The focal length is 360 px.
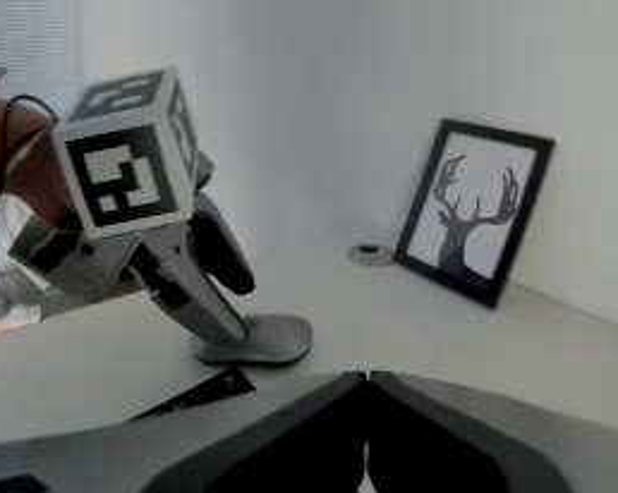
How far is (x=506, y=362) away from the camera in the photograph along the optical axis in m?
0.301

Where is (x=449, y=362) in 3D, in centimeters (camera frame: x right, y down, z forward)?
(12.4, 10.9, 31.1)

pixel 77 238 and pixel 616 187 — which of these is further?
pixel 616 187

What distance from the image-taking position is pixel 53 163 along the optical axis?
20.8 centimetres

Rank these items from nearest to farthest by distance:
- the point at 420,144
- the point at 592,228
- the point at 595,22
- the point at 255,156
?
the point at 595,22
the point at 592,228
the point at 420,144
the point at 255,156

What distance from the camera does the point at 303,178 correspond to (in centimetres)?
71.8

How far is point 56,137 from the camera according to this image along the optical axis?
0.585ft

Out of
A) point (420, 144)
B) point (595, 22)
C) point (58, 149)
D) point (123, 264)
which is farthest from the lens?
point (420, 144)

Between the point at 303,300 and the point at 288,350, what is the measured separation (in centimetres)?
9.6

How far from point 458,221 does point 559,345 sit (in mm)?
182

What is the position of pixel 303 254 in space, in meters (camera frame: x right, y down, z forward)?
(-0.009, 0.012, 0.503)

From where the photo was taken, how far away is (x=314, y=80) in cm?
61.5

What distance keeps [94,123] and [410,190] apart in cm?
42.8

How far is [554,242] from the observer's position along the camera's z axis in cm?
36.3

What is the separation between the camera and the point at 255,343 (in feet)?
1.059

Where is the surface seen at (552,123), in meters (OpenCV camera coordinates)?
(0.265, -0.133, 0.326)

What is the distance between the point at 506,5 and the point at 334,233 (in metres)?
0.397

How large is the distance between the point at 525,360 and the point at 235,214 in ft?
2.721

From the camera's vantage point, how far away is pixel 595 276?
33.2 cm

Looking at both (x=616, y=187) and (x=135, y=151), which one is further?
(x=616, y=187)

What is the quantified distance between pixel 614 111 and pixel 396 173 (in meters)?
0.312

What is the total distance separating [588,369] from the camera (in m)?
0.276

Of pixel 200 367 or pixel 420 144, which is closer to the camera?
pixel 200 367
